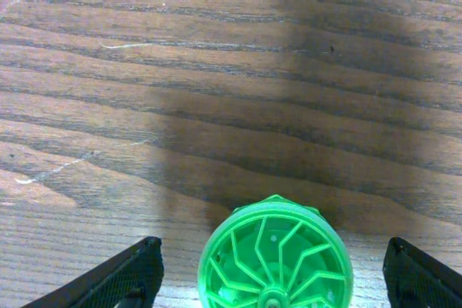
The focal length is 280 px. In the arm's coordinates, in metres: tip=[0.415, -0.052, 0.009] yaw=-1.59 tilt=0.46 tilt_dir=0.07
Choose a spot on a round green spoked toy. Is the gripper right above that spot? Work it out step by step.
Round green spoked toy: pixel (275, 267)
Spot straight below the gripper: (266, 253)
Gap right in the picture ≈ 0.003 m
Gap up in the picture ≈ -0.001 m
Picture right, in the arm's axes = (cos(yaw), sin(yaw)) = (cos(-1.59), sin(-1.59)) = (-0.019, -1.000)
Picture up, in the arm's axes = (-sin(yaw), cos(yaw)) = (1.000, -0.019)
Move = gap right · picture right + gap up · picture up = 0.003 · (-0.019, -1.000) + (-0.001) · (1.000, -0.019) = (-0.001, -0.003) m
New position = tip + move = (0.415, -0.052) + (-0.001, -0.003) = (0.414, -0.055) m
Length of the move = √((-0.001)² + (-0.003)²) = 0.003 m
Lined up (within 0.02 m)? 0.003 < 0.02, so yes
